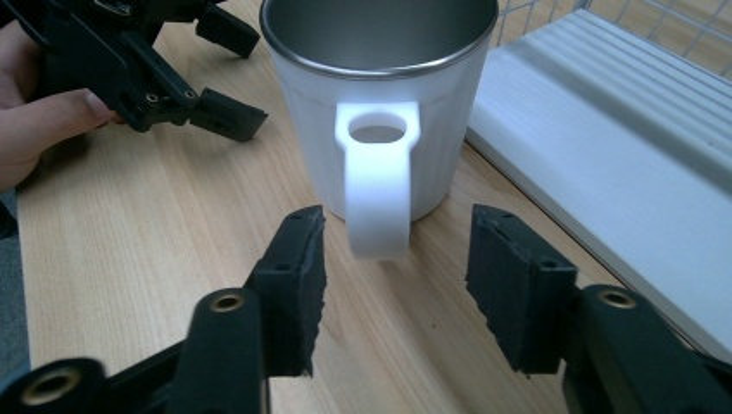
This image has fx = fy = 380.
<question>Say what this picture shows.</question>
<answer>A white mug with a metal rim stands on a wooden surface, with its handle between the black jaws of a gripper.</answer>
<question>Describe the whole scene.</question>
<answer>A white mug with a metallic interior sits on a light wood-grain surface, its handle pointing toward the open black jaws in the foreground. At the upper left, a hand is next to another black gripper-like device. On the right are a white ridged panel and part of a white wire grid.</answer>
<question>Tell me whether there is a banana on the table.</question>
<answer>No, there isn't.</answer>
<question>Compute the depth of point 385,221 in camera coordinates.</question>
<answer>approx. 4.5 in</answer>
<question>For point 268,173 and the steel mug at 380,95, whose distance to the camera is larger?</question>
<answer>point 268,173</answer>
